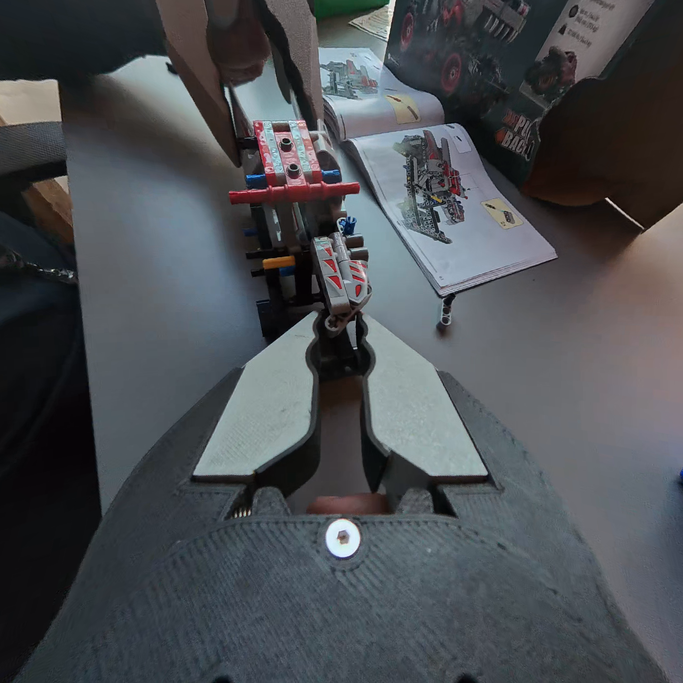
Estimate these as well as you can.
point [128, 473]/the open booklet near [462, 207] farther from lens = the open booklet near [462, 207]
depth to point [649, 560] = 15 cm
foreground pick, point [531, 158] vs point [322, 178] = point [322, 178]
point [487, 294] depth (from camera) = 22 cm
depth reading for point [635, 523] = 16 cm
